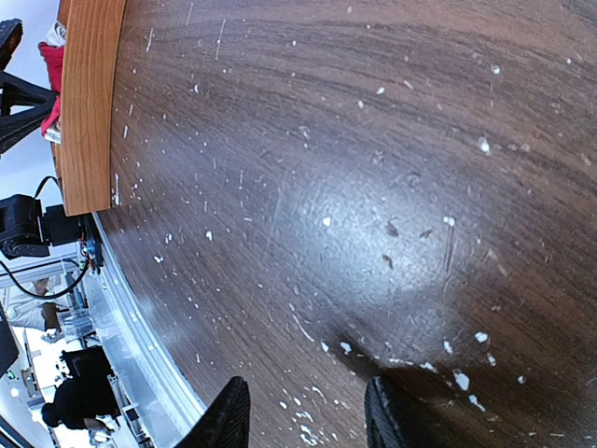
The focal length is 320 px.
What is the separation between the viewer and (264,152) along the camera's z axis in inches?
4.28

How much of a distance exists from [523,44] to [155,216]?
8.17 inches

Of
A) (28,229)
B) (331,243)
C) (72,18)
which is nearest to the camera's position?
(331,243)

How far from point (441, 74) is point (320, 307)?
0.079 m

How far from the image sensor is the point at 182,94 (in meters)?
0.144

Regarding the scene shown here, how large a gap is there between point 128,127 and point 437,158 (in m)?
0.227

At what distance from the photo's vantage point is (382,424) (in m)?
0.073

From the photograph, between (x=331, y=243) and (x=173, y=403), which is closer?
(x=331, y=243)

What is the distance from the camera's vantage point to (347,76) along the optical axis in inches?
3.17

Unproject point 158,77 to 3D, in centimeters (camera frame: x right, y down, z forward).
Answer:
(-8.6, -8.6, 16.3)

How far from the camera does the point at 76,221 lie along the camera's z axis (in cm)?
39.1

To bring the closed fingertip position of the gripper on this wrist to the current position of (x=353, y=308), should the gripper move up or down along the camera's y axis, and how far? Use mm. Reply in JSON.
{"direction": "up", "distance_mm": 28}

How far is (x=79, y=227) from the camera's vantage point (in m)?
0.392

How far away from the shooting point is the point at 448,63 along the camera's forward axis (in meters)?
0.061

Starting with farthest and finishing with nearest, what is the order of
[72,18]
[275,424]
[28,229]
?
[28,229] → [72,18] → [275,424]

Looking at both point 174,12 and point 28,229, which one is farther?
point 28,229

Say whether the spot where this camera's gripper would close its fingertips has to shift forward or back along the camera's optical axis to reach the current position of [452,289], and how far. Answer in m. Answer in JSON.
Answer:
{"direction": "back", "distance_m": 0.021}

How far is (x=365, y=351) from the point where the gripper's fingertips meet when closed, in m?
0.023

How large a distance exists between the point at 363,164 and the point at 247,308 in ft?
0.279

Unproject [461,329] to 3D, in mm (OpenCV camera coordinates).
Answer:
(40, 27, 71)

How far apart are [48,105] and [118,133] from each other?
0.287ft

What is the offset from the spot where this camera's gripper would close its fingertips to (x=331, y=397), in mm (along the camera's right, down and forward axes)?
(9, 12, 17)

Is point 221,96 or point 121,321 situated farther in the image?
point 121,321

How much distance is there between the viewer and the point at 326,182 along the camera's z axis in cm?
9.3

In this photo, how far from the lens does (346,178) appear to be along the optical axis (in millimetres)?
88

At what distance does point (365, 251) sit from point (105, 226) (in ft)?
1.122

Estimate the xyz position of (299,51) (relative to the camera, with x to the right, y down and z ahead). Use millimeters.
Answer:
(-1, -53, 90)
